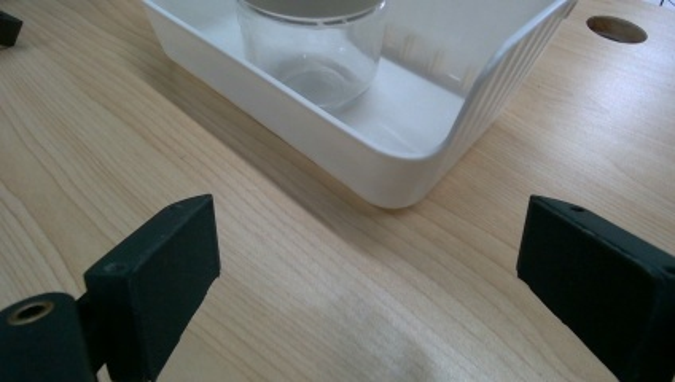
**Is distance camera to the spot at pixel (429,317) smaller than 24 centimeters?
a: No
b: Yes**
b

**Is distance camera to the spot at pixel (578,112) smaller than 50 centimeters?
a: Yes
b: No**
a

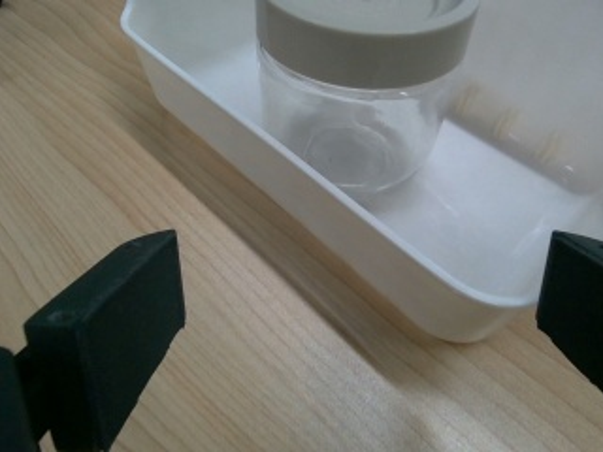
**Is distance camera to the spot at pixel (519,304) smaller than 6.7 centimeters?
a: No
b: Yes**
a

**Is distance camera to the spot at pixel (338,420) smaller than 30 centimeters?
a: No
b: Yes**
b

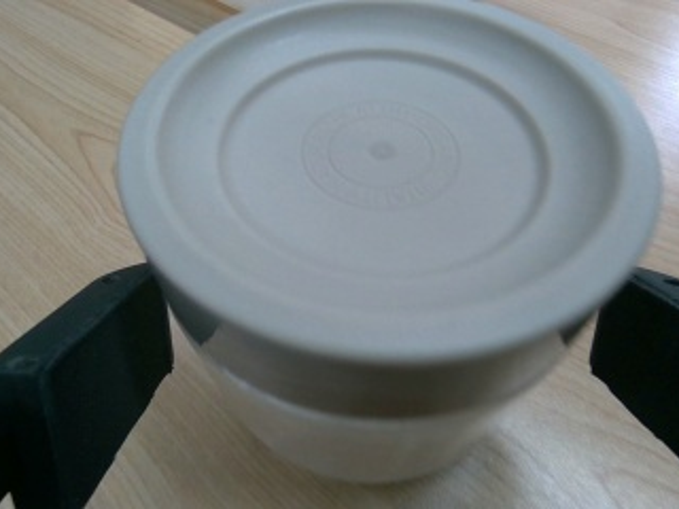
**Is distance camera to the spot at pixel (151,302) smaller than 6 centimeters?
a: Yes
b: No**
b

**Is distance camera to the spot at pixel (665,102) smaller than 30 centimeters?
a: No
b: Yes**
b

